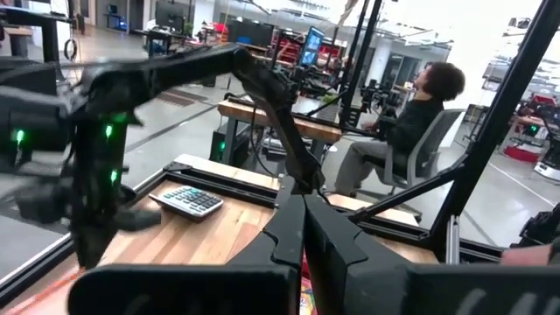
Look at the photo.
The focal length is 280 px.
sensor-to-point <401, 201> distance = 0.69 m
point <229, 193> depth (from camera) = 0.77 m
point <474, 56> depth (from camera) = 4.53 m
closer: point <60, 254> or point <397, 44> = point <60, 254>
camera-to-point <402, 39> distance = 4.74 m
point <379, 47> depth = 4.86 m
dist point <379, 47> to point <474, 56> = 1.50 m
